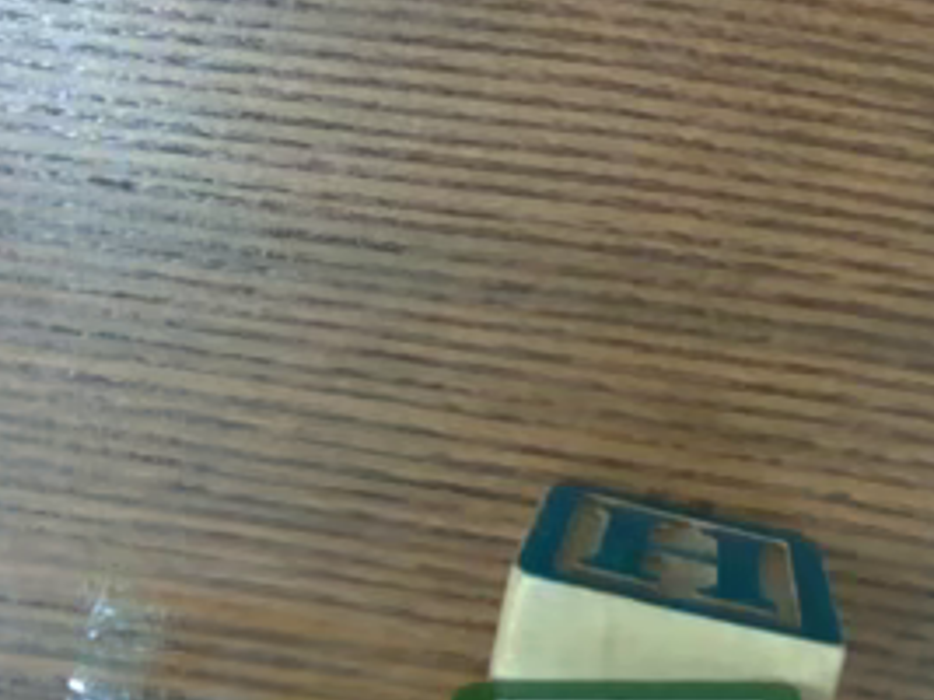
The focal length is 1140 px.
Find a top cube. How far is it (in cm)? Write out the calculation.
Location: (659, 589)
Endpoints: (512, 577), (840, 627)
Size in pixels = sqrt((840 - 512)^2 + (627 - 577)^2) = 332 px
Actual size ≈ 2.9 cm
Distance = focal length * actual size / size in pixels = 1140 * 2.9 / 332 = 10.0 cm
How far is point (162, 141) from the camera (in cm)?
11.9
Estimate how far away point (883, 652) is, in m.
0.129
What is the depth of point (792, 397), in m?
0.123
